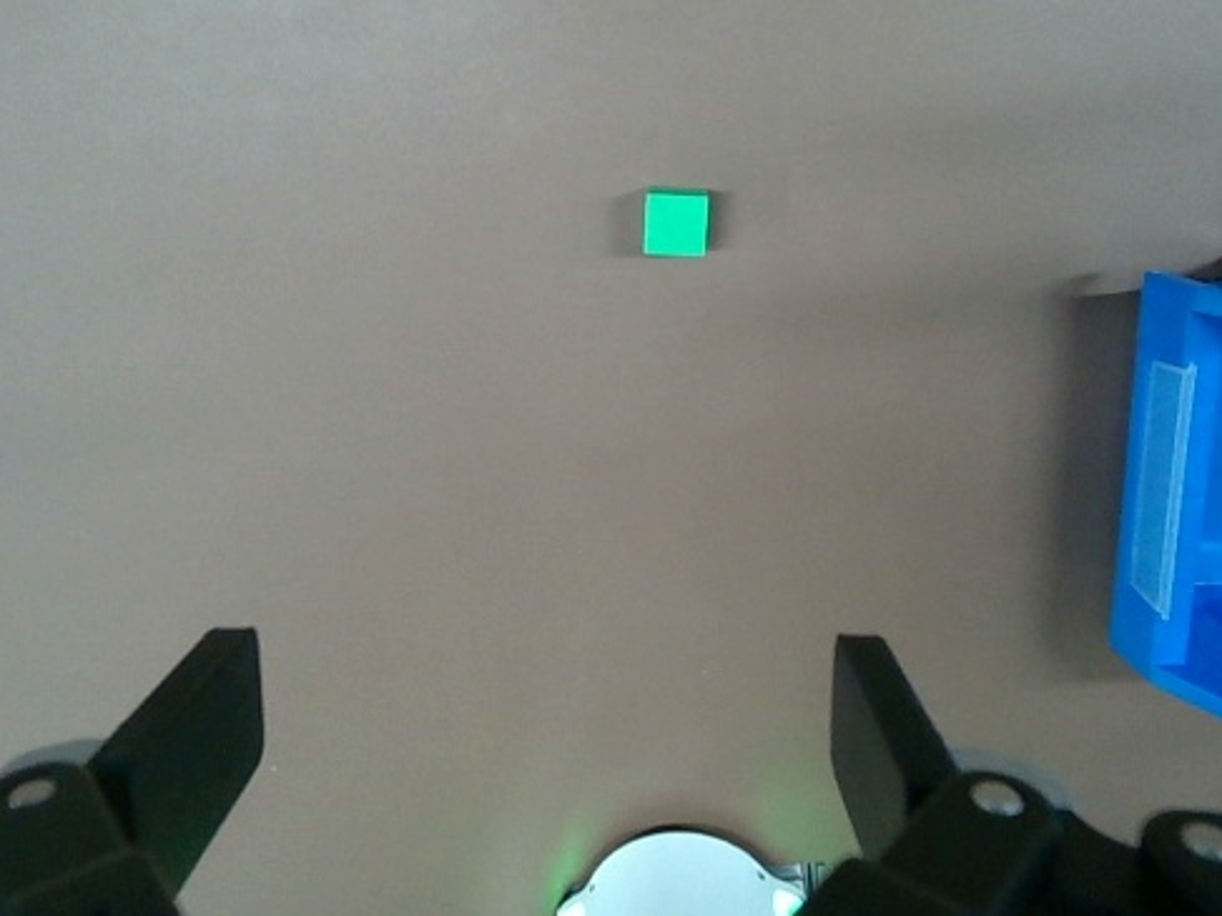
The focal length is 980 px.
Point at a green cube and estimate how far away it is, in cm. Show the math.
Location: (678, 212)
Edges: (643, 223), (708, 223)
Apparent span = 708 - 643 = 65 px
Physical span ≈ 3.9 cm
Distance from the camera = focal length · physical span / apparent span = 980 · 3.9 / 65 = 58.8 cm
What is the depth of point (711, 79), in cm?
58.1
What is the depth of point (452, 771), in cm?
70.9
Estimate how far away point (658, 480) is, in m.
0.64
